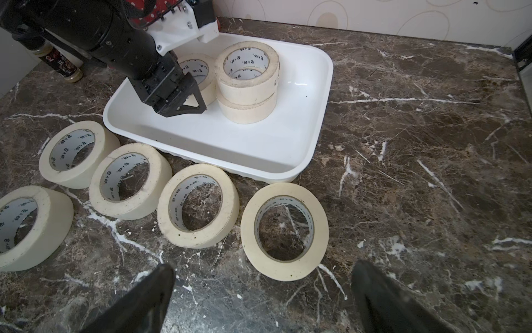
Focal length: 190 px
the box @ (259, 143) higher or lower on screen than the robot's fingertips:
Higher.
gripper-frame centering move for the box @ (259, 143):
1.3 cm left / 3.2 cm down.
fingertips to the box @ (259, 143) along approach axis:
25.8 cm.
